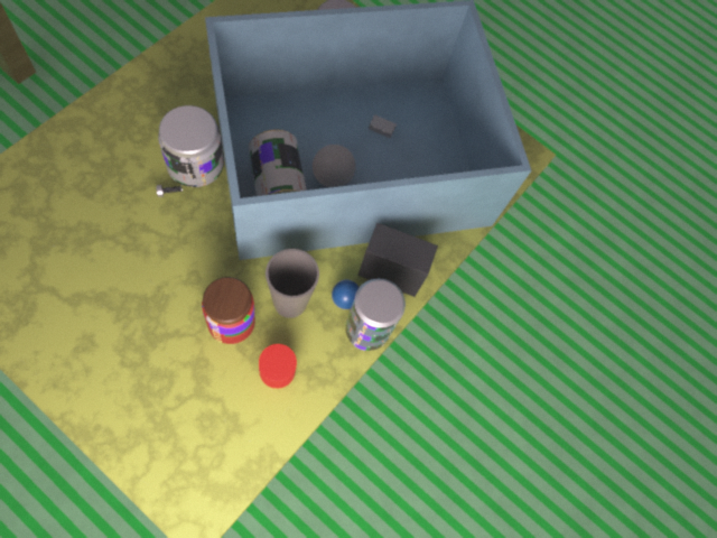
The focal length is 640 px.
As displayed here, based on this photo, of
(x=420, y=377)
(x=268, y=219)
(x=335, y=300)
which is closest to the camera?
(x=268, y=219)

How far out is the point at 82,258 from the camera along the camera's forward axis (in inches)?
36.22

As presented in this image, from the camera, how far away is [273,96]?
1.062m

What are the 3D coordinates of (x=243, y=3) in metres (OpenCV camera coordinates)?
(-0.203, -0.468, 1.132)

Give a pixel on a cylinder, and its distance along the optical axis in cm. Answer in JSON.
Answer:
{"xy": [277, 365], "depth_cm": 84.7}

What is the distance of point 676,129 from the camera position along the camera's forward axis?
2.258 meters

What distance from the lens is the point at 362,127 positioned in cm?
106.1

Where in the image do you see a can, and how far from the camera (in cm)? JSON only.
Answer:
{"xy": [374, 314], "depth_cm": 81.3}

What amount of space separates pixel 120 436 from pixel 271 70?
587 mm

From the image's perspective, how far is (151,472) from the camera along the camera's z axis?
824 millimetres

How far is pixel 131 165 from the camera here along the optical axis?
0.986 m

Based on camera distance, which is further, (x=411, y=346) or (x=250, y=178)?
(x=411, y=346)

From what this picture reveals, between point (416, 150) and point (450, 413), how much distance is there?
946 millimetres

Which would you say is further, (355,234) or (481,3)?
(481,3)

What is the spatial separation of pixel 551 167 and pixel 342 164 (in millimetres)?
1362

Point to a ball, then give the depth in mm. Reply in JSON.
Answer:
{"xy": [344, 294], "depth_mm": 905}

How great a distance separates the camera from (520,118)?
7.192 feet

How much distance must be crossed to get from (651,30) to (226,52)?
2.047m

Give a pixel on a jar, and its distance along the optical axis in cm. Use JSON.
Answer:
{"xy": [191, 146], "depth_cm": 90.1}

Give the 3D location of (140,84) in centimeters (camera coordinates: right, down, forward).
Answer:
(-35.4, -29.9, 104.3)

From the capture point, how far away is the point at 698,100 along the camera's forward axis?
2.323 m
